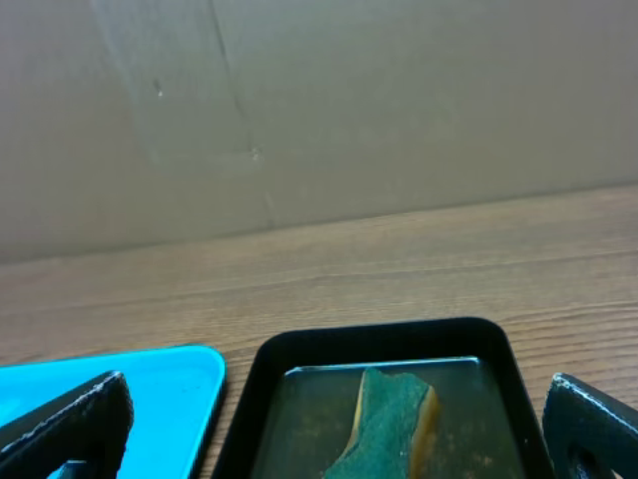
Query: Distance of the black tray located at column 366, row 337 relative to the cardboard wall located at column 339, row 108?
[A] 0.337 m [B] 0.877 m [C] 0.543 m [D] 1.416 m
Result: A
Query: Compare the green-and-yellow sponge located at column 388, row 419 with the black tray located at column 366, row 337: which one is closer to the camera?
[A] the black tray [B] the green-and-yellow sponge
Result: B
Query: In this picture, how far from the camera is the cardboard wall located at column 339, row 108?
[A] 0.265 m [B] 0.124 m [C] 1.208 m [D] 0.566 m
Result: D
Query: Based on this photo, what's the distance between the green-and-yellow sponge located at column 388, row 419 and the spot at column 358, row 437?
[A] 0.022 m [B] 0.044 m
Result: A
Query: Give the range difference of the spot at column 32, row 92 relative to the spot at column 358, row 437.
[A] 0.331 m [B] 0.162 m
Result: A
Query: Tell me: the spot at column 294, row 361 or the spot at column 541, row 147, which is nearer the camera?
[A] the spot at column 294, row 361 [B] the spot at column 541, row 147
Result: A
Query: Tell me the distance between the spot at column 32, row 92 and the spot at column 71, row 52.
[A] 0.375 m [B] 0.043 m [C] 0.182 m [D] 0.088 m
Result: D
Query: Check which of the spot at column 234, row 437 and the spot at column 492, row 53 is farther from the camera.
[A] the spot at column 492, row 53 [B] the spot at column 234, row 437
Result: A
